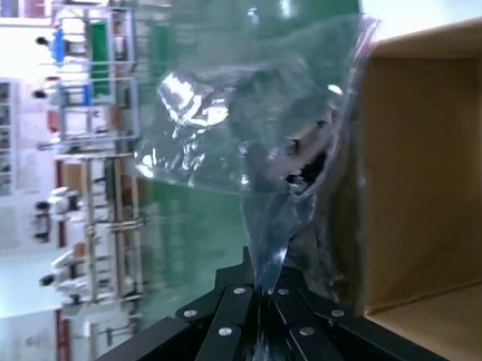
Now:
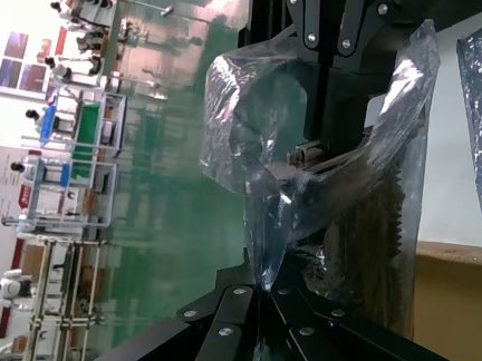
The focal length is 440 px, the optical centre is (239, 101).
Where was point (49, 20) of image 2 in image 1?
out of view
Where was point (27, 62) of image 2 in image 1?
out of view
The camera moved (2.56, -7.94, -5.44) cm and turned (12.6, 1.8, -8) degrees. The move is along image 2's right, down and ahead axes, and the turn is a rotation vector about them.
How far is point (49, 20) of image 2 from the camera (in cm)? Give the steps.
Match in image 1: out of view, so can't triangulate
Depth ≈ 689.9 cm
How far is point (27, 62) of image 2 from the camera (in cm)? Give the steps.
Match in image 1: out of view, so can't triangulate
Depth ≈ 666.4 cm
